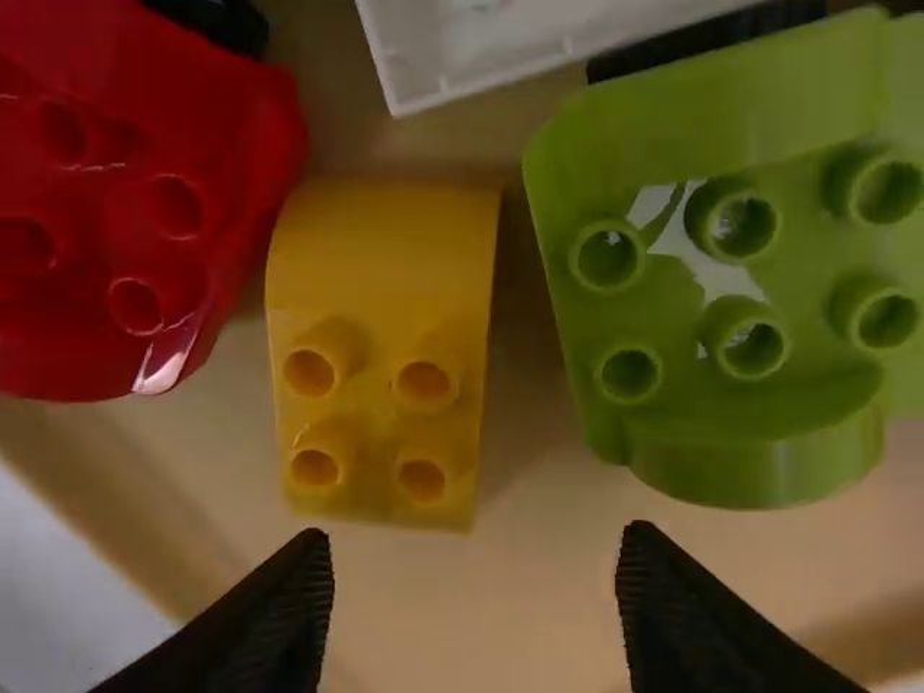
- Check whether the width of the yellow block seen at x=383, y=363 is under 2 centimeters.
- No
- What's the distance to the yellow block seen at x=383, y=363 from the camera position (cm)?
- 8.2 centimeters
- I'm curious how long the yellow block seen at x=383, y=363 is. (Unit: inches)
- 2.1 inches
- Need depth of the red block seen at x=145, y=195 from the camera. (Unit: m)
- 0.069 meters
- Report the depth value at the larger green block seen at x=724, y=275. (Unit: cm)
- 7.4 centimeters
